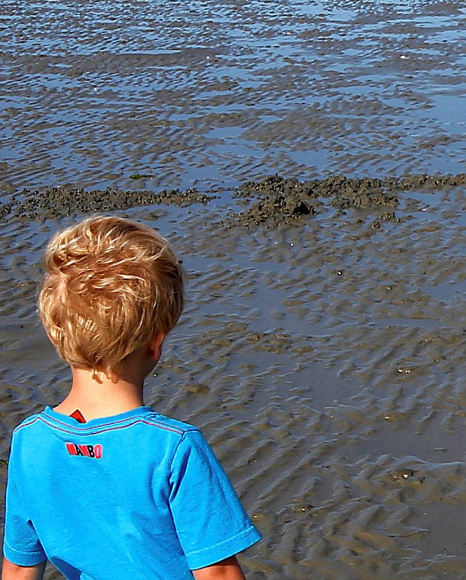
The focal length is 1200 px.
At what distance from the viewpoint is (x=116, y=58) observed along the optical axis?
13.0 metres

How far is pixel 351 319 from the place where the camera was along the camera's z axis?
19.1 ft

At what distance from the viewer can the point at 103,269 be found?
211 centimetres

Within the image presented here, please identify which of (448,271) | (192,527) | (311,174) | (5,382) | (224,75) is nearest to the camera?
(192,527)

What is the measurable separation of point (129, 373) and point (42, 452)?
213 mm

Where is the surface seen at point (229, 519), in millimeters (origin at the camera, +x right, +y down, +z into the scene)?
(-7, 397, 2061)

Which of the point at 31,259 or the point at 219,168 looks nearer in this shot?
the point at 31,259

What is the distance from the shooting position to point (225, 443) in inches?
184

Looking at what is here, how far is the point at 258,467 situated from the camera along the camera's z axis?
4490 mm

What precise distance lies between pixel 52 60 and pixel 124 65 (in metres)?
0.91

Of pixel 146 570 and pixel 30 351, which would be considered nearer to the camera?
pixel 146 570

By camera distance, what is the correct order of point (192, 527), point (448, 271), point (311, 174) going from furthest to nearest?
point (311, 174) → point (448, 271) → point (192, 527)

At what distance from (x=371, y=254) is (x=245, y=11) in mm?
10017

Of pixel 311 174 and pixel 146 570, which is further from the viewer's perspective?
pixel 311 174

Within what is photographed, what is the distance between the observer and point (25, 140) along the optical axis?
9765 mm

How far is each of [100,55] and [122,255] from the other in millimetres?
11531

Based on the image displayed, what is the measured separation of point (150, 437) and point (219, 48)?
11.6 m

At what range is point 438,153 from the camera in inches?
346

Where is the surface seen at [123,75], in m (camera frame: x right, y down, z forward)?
(-1.04, -2.06, 12.08)

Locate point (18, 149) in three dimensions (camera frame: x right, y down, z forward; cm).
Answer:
(-161, -105, 949)

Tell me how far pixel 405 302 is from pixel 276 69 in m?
6.49

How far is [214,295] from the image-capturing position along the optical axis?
6.27m

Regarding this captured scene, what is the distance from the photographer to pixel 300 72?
38.9ft
